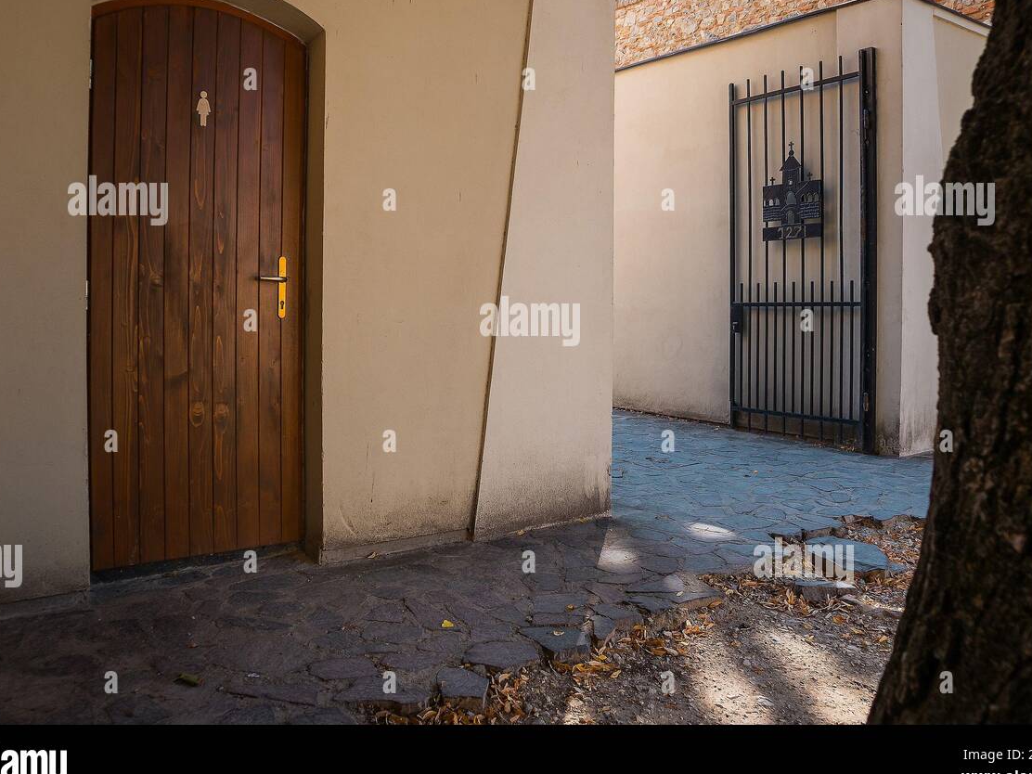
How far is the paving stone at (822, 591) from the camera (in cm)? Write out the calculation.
Opposite edges: (793, 589), (859, 591)
Actual span: about 30.6 cm
Span in pixels = sqrt((859 - 793)^2 + (591 - 589)^2) = 66 px
Focal length: about 760 px
Depth = focal length * actual span / span in pixels = 760 * 30.6 / 66 = 352.4 cm
